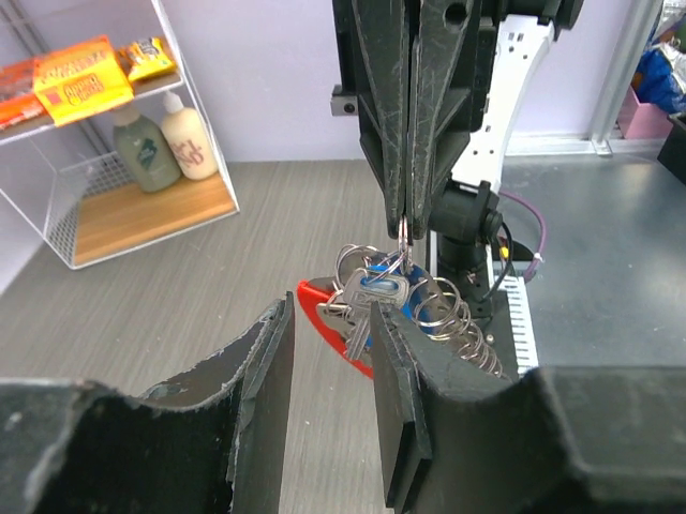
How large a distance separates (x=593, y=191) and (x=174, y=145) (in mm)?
721

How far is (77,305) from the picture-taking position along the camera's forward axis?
65.8 centimetres

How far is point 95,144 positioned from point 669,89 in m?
1.07

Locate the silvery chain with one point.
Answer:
(458, 324)

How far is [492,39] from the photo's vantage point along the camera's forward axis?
0.585 ft

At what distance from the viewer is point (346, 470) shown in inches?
17.67

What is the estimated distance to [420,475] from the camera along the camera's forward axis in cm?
7.1

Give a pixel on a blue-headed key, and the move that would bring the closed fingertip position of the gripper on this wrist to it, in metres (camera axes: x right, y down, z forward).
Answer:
(376, 291), offset (0.016, -0.006, 0.015)

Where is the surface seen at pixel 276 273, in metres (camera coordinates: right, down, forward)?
(-0.104, 0.022, 0.647)

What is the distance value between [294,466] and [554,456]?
0.48 m

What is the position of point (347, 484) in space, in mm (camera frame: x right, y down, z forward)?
(4, 237, 440)

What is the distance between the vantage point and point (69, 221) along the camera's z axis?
0.78 m

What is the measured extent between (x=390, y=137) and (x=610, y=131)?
0.76 meters

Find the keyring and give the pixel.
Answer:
(403, 231)

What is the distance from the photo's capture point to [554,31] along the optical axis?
461mm

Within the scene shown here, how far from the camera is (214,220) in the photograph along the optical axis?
2.458 feet

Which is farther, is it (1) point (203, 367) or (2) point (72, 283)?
(2) point (72, 283)

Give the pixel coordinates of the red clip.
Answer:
(310,301)

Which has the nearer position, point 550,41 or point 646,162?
point 550,41

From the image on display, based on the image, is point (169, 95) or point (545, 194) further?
point (169, 95)

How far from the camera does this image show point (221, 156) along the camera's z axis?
805mm
